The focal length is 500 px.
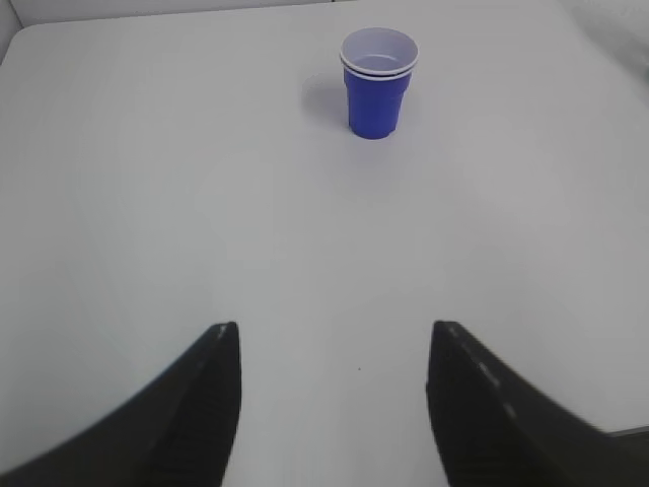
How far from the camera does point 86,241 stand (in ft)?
1.356

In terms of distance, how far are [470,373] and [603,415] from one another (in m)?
0.296

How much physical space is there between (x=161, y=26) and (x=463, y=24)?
370mm

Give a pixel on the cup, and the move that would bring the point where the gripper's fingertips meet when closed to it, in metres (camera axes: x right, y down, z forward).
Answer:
(379,85), offset (0.046, -0.160, 0.320)

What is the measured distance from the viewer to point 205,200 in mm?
441

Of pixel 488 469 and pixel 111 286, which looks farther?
pixel 111 286

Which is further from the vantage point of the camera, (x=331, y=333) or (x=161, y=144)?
(x=161, y=144)

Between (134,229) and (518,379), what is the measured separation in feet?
1.261

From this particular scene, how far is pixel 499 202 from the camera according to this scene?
0.438 m

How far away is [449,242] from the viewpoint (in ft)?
1.348

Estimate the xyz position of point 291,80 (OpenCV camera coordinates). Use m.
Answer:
(-0.036, -0.161, 0.550)

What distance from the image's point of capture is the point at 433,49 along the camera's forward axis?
1.921ft

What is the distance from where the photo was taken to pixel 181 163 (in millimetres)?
469

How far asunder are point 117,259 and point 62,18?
0.399 m

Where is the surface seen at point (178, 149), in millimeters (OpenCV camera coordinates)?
(-140, -74, 481)

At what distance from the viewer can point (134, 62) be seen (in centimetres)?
57.0

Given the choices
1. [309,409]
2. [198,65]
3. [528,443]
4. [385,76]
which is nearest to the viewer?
[528,443]

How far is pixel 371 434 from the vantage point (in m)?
0.319
